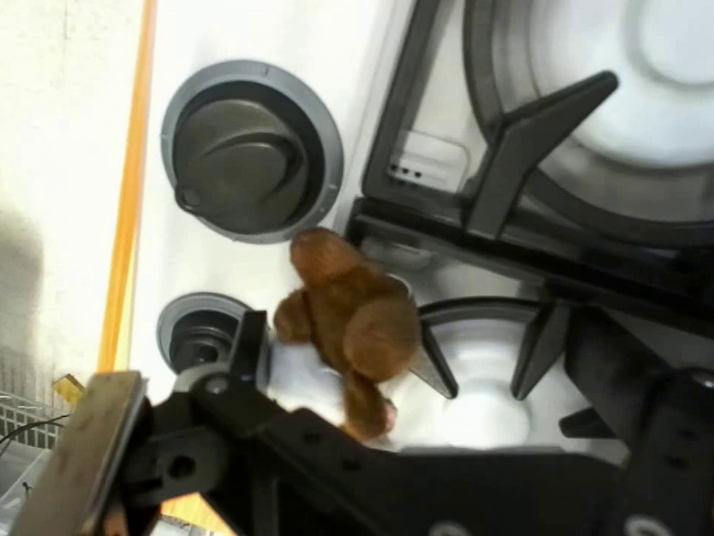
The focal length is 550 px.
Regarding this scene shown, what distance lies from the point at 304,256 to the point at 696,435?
112mm

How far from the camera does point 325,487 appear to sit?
80mm

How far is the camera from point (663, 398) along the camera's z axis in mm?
104

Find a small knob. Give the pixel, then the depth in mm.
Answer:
(198,336), 199 mm

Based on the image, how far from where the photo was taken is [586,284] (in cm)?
16.1

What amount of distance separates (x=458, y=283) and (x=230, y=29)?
103mm

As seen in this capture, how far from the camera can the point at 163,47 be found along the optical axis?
0.521ft

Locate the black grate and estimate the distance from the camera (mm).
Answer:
[513, 152], 142 mm

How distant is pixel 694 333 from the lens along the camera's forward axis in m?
0.164

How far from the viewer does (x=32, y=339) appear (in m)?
1.032

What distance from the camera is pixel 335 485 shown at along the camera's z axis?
8.0 centimetres

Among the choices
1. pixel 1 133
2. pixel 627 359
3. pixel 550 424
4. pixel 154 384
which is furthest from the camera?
pixel 1 133

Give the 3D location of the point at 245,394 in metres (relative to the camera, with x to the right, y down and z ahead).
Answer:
(-0.022, 0.025, 0.106)

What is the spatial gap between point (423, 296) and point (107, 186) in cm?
78.6

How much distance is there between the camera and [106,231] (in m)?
0.881

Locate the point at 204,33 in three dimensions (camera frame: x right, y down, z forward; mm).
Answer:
(-43, -67, 154)

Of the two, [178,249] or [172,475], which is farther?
[178,249]

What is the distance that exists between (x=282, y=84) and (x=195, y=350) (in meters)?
0.101

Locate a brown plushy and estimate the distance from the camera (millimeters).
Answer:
(338, 313), 168 millimeters

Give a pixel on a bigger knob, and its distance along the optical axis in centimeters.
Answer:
(245,157), 15.4 centimeters

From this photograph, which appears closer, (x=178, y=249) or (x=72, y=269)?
(x=178, y=249)
